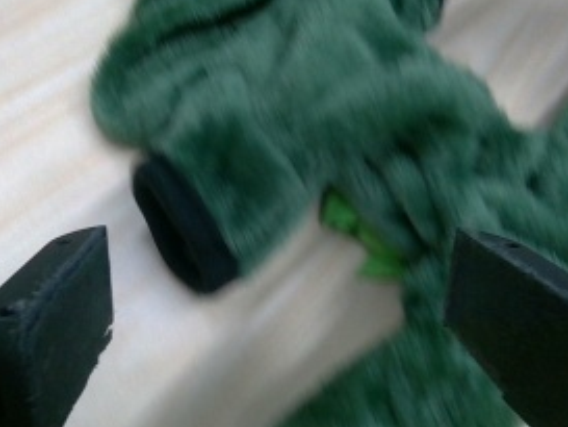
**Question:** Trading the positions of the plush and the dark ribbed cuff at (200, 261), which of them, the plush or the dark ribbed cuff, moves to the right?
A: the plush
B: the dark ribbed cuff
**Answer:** B

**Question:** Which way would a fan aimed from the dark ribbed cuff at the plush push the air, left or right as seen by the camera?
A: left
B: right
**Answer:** B

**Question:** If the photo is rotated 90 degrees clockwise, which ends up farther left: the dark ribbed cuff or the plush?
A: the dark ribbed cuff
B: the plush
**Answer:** A

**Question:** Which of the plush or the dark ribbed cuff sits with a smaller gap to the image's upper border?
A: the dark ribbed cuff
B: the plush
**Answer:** B

